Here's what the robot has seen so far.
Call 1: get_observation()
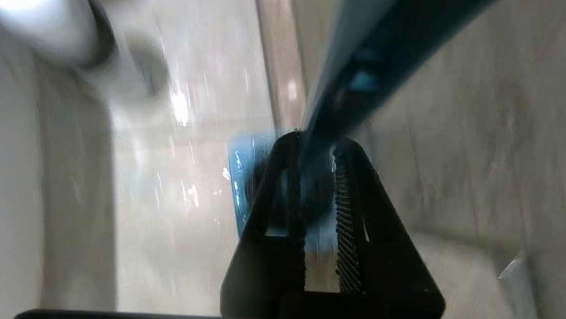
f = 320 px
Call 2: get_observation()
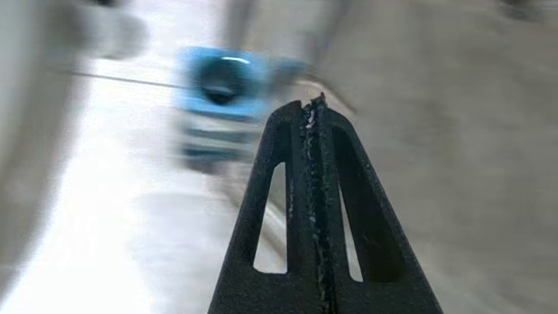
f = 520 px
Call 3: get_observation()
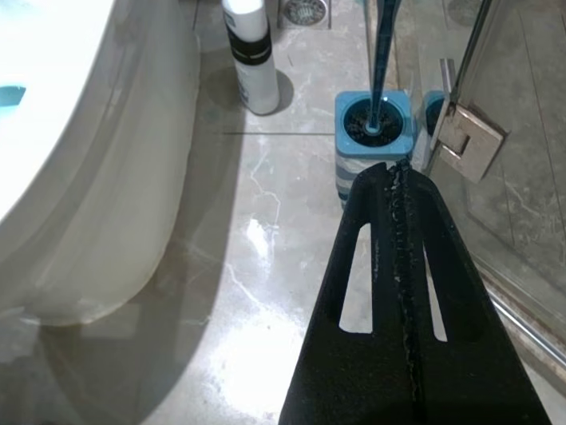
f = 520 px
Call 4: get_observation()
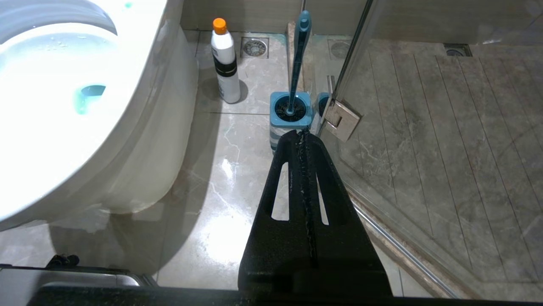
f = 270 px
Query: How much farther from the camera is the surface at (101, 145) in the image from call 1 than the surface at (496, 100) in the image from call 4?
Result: 2.5in
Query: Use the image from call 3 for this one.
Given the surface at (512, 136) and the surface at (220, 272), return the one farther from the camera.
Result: the surface at (220, 272)
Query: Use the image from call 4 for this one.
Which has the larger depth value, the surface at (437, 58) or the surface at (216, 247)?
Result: the surface at (216, 247)
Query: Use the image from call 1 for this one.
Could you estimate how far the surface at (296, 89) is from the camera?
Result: 16.3in
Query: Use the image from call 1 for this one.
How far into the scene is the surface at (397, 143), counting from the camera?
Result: 17.6in
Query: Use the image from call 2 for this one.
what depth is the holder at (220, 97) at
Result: 25.8in
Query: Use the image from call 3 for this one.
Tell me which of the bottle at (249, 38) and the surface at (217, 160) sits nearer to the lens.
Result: the bottle at (249, 38)
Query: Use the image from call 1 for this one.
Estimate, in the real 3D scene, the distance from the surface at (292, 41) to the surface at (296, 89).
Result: 2.5in
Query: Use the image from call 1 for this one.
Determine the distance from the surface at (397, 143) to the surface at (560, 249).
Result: 11.5in
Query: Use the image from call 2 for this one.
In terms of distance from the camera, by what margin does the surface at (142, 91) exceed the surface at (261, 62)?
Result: 4.5in
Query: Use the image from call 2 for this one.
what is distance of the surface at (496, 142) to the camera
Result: 36.0in
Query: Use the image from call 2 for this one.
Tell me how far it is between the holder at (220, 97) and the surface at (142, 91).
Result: 8.2in
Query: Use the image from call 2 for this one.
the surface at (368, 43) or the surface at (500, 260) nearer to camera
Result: the surface at (500, 260)
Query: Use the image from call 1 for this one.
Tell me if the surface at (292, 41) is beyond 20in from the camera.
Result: no
